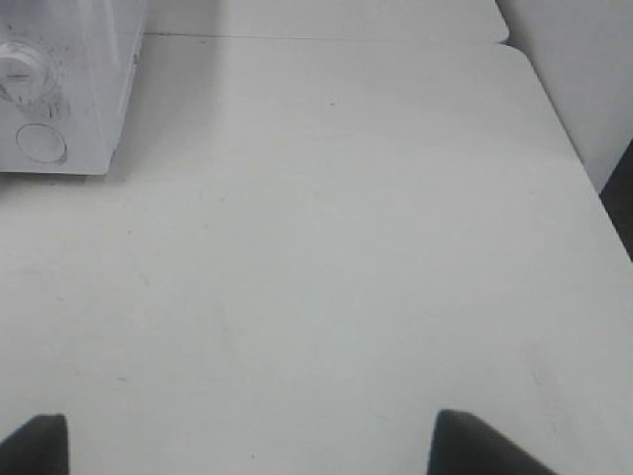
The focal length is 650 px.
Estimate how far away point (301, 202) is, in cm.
52.6
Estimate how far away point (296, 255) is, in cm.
48.8
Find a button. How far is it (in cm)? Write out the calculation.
Position in the image: (41, 143)
Endpoints: (17, 143), (65, 143)
Size in the image = 65 - 17 = 48 px
Real size: about 3.5 cm
Depth = focal length * real size / size in the image = 650 * 3.5 / 48 = 47.4 cm
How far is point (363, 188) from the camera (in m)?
0.540
